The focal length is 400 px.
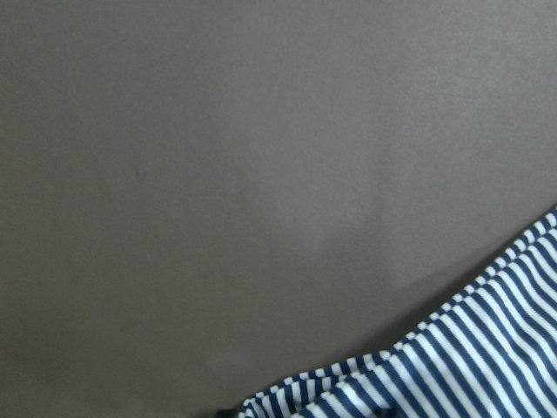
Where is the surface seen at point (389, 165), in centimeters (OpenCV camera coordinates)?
(4.4, -1.9, 16.3)

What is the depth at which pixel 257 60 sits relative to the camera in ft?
0.513

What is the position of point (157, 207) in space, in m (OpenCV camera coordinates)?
(-0.046, -0.001, 0.152)

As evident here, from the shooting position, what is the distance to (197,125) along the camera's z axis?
0.504 ft

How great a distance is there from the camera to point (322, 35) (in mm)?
160

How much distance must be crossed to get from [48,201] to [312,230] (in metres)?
0.099

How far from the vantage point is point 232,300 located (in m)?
0.155

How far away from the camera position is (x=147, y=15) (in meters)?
0.152

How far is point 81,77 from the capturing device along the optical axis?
0.149m

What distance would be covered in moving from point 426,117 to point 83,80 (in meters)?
0.134

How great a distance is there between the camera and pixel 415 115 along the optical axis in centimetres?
16.4

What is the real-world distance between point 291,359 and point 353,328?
27mm

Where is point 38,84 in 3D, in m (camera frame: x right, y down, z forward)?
(-0.088, -0.046, 0.148)

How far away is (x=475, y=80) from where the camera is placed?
0.167 meters

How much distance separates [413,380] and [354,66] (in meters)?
0.120

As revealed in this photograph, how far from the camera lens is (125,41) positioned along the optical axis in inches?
5.94

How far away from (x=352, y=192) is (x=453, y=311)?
2.34 inches

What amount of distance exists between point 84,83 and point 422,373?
0.162 meters
